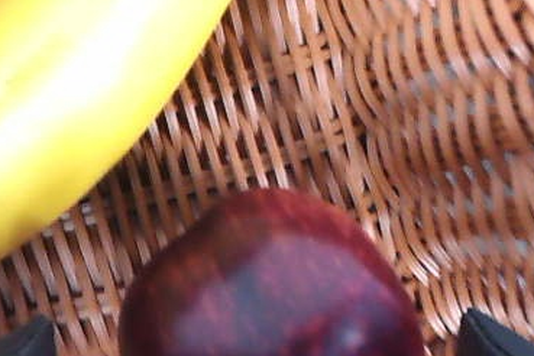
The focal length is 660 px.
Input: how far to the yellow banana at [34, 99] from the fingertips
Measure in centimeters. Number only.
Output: 6.2
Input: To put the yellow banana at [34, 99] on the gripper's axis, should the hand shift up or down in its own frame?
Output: up
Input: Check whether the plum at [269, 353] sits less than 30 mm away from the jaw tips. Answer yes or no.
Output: Yes.
